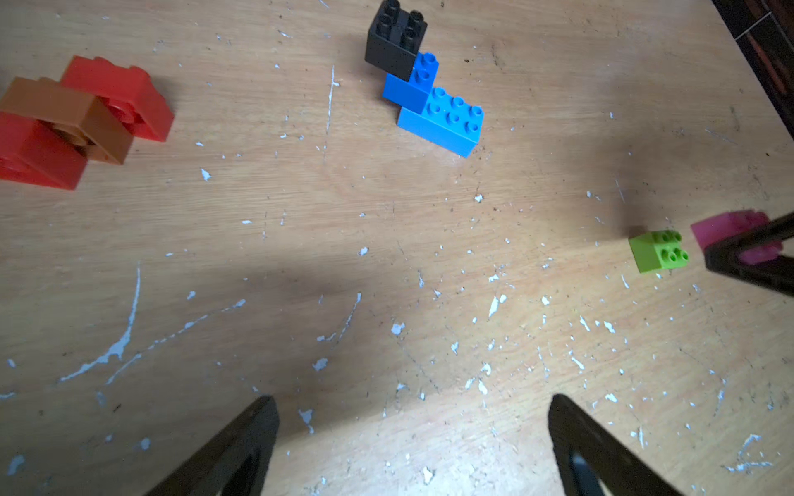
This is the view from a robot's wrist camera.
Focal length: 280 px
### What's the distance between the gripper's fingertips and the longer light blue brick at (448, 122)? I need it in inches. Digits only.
7.3

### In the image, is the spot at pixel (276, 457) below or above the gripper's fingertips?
Below.

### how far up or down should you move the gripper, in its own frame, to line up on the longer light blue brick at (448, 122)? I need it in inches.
2.9 up

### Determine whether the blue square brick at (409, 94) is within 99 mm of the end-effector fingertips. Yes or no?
No.

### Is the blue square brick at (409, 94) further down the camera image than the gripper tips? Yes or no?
No.

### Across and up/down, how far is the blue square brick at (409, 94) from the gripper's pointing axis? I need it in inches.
0.1 right, then 3.6 up

